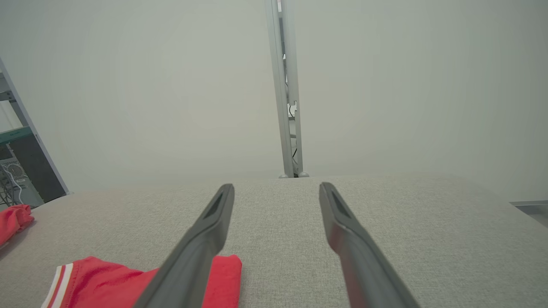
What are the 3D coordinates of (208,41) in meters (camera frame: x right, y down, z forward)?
(-0.193, -0.389, 0.626)

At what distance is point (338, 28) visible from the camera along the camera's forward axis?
0.58 metres

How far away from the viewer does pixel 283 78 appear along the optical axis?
2.162 feet

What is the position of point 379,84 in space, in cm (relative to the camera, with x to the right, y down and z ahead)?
(32.0, -26.1, 63.0)

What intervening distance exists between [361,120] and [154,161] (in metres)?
0.76

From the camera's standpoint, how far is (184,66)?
65.9 cm

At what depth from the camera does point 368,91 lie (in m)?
0.64

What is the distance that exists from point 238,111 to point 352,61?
380mm

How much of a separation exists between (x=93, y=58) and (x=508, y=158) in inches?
55.78

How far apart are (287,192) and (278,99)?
38.9 cm

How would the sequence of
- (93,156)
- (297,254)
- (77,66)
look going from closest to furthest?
1. (297,254)
2. (77,66)
3. (93,156)

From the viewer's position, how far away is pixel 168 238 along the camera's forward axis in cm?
30.9

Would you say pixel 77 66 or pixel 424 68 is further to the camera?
pixel 77 66

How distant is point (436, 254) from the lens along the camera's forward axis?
0.780 feet

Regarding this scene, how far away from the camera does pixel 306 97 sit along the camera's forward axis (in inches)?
26.48

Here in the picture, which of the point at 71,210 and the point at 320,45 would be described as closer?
the point at 71,210

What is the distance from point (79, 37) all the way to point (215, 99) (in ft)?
1.54

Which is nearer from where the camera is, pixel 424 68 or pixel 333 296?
pixel 333 296

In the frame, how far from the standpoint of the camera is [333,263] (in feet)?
0.78

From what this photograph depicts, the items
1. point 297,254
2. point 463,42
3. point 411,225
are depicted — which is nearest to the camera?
point 297,254

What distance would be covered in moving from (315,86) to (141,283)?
2.100ft

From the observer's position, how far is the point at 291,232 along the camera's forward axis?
0.29 meters

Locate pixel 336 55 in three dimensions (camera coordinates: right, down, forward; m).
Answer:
(0.186, -0.338, 0.612)
